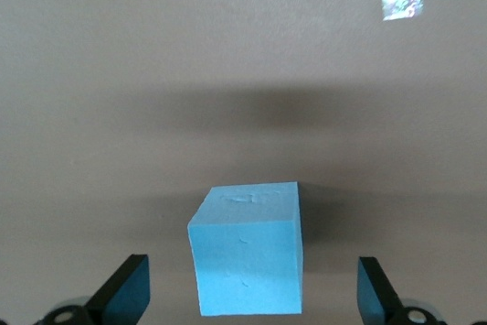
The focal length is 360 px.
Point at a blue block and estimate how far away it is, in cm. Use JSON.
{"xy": [244, 228], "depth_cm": 18.7}
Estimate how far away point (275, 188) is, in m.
0.242
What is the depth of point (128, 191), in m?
0.262
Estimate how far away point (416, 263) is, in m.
0.262
